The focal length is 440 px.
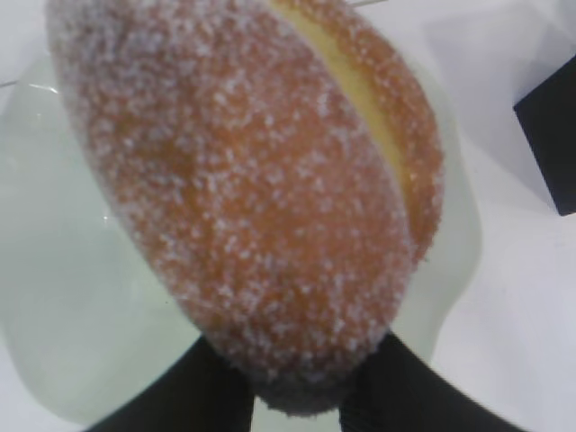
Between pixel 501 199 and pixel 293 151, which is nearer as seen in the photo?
pixel 293 151

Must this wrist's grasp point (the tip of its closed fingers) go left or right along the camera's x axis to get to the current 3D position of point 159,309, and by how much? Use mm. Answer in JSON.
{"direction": "left", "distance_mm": 67}

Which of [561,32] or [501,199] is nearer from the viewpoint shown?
[501,199]

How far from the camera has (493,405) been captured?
223mm

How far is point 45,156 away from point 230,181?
18.5 centimetres

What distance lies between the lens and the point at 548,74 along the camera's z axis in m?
0.264

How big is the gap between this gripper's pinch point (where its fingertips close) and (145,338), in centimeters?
13.1

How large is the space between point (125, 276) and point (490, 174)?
20.4cm

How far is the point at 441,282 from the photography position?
0.235 m

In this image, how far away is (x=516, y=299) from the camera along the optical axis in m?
0.235

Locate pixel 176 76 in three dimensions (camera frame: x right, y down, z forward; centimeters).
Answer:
(-1.7, -1.9, 6.9)

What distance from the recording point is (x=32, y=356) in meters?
0.218

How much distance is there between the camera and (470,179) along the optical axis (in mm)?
249

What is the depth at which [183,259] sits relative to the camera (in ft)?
0.241

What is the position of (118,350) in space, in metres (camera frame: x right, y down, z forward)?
(-0.084, 0.074, 0.220)

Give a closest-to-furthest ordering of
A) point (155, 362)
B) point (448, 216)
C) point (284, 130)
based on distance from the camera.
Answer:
point (284, 130) → point (155, 362) → point (448, 216)

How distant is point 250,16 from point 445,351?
20.7cm

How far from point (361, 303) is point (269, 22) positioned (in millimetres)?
49

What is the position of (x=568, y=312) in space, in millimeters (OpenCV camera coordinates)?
(147, 59, 235)

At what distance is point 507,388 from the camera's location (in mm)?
225

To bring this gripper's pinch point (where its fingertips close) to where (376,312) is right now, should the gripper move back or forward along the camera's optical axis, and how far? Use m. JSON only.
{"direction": "back", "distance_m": 0.042}

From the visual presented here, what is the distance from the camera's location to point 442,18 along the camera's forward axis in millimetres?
271

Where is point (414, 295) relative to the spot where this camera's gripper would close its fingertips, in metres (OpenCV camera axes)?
(0.064, 0.018, 0.113)

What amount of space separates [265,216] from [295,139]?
0.013 m

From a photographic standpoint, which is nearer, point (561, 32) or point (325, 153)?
point (325, 153)

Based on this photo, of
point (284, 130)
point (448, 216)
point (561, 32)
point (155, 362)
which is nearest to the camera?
point (284, 130)
